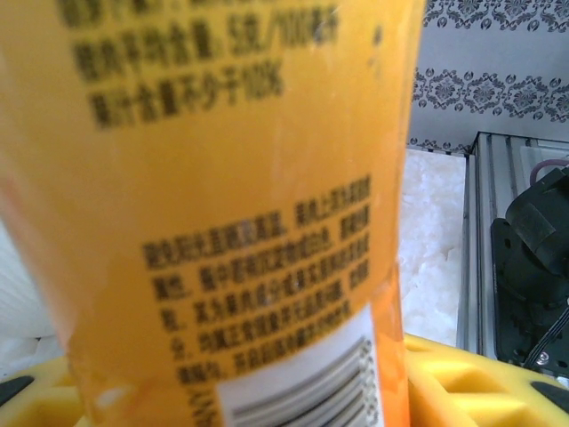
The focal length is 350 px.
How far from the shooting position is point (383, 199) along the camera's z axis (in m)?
0.062

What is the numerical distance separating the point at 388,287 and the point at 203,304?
0.115 feet

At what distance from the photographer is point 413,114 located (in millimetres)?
629

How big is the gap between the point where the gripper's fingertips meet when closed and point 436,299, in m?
0.362

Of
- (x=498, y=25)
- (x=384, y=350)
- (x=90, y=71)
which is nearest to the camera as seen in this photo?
(x=90, y=71)

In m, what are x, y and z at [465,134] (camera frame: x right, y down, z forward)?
(0.334, -0.146, 0.620)

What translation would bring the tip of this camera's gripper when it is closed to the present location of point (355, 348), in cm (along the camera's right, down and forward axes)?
(1.2, -1.1, -3.3)

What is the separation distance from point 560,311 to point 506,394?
40.9 cm

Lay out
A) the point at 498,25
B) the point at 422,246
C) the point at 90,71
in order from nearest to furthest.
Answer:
the point at 90,71 → the point at 422,246 → the point at 498,25

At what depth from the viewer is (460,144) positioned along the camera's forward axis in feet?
2.082

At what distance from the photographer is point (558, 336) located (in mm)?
354

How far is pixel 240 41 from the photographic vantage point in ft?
0.152

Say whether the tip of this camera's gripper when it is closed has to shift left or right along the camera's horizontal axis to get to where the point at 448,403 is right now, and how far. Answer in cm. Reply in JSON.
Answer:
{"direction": "right", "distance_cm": 2.7}

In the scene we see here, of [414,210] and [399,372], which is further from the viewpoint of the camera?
[414,210]

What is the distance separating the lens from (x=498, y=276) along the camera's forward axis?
0.410m

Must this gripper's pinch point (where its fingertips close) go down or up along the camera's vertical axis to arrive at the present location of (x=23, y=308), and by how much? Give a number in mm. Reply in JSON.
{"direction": "down", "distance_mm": 60}

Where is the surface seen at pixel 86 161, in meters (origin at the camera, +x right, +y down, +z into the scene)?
(-0.026, -0.007, 0.047)

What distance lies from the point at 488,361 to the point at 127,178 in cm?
7.6

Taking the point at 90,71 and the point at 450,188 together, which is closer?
the point at 90,71

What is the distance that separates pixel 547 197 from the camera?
31.4cm

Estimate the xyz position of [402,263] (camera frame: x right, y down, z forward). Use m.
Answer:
(0.155, 0.059, 0.438)

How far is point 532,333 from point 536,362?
1.28 inches

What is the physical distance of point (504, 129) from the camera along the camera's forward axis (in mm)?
589

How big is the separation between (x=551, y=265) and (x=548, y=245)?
0.019 m

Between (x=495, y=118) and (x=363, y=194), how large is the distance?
2.133ft

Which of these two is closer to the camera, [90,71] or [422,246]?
[90,71]

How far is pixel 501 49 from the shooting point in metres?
0.510
